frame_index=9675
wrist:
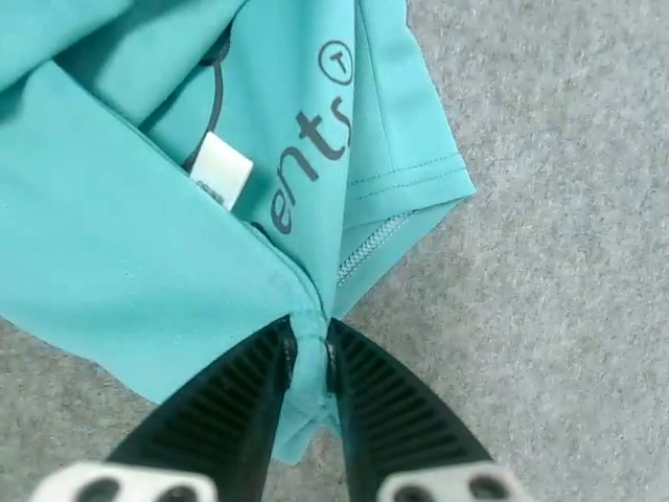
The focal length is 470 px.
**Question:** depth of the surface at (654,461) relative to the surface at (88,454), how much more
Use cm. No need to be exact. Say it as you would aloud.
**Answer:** Thirteen centimetres.

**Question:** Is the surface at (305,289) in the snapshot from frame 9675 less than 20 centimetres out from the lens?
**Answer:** Yes.

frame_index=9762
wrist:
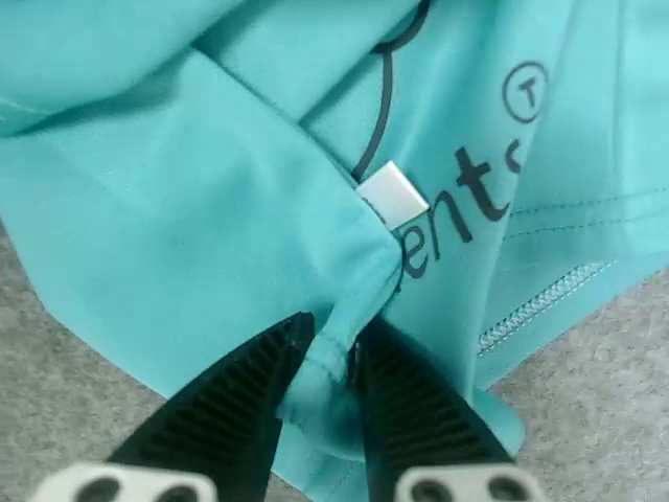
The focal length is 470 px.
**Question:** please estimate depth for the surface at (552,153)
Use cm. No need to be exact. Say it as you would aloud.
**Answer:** Fourteen centimetres.

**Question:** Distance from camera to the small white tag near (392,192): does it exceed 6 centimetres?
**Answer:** Yes.

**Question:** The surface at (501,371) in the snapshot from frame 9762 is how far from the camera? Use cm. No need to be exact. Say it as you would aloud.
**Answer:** Sixteen centimetres.

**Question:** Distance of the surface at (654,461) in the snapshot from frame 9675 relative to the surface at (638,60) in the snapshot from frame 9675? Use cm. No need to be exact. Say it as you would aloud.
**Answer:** Twenty-six centimetres.

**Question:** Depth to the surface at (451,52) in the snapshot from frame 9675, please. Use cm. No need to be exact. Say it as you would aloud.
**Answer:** Twenty centimetres.

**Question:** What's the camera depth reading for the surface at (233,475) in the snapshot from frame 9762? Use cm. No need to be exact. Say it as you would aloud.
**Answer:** Eight centimetres.

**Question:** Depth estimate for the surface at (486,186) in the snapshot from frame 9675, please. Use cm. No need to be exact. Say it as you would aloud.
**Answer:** Twenty-two centimetres.

